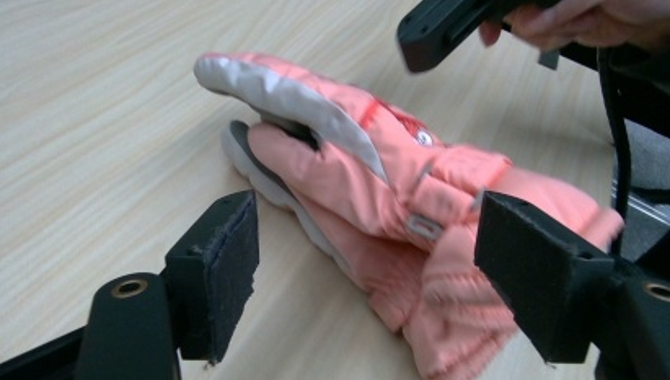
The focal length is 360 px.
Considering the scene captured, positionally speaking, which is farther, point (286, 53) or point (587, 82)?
point (587, 82)

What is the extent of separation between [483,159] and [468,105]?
7.34 inches

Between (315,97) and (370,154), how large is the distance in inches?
1.59

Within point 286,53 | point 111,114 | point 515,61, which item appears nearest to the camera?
point 111,114

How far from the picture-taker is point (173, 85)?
11.19 inches

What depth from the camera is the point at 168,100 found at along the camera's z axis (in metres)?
0.274

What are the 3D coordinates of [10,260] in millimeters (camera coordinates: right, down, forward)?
(-174, 38, 190)

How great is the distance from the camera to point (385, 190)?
0.175 m

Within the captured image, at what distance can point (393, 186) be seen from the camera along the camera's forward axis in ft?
0.571

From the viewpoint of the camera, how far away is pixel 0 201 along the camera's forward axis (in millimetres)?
207

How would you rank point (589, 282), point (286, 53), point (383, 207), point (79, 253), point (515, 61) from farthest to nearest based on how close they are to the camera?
point (515, 61) > point (286, 53) > point (79, 253) > point (383, 207) > point (589, 282)

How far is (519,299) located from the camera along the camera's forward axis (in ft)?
0.266

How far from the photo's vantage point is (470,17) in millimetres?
174

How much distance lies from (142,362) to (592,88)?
1.589ft

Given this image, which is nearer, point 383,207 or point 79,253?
point 383,207

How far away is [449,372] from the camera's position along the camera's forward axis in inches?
6.76

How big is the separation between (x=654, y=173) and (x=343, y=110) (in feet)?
5.562

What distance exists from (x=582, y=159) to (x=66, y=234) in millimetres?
402

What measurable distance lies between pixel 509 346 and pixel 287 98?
19.2 centimetres

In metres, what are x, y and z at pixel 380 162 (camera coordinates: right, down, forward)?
(0.023, -0.014, 0.175)

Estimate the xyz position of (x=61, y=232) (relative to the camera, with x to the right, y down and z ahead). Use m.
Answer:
(-0.157, 0.024, 0.202)

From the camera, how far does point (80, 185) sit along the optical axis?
0.724 ft

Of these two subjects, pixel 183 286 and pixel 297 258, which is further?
pixel 297 258
